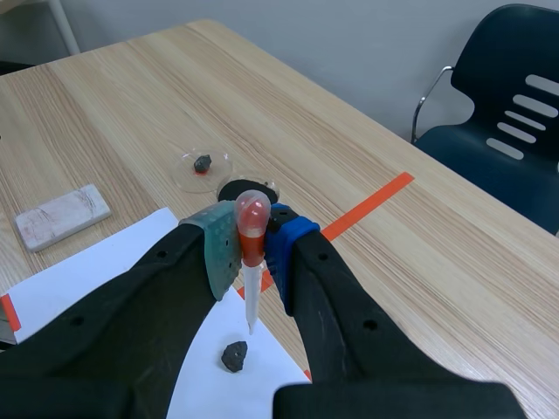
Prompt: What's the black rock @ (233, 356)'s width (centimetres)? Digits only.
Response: 2.1

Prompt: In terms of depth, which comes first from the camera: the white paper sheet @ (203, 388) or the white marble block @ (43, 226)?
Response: white paper sheet

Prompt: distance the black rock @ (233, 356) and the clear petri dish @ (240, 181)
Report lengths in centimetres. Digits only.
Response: 25.3

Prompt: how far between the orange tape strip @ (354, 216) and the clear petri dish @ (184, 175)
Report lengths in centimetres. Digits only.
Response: 25.6

